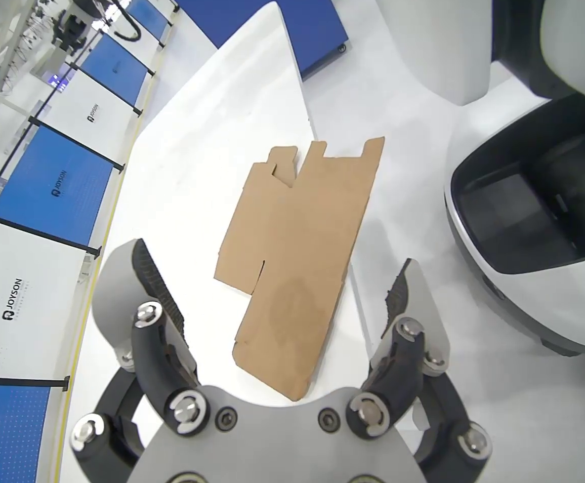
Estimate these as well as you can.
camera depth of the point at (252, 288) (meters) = 0.246
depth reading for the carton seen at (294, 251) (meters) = 0.230
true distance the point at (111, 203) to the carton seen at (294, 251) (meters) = 3.722
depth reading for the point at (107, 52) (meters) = 3.840
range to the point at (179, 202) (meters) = 0.426
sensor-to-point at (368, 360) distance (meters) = 0.169
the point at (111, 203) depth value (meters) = 3.025
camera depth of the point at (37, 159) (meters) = 2.465
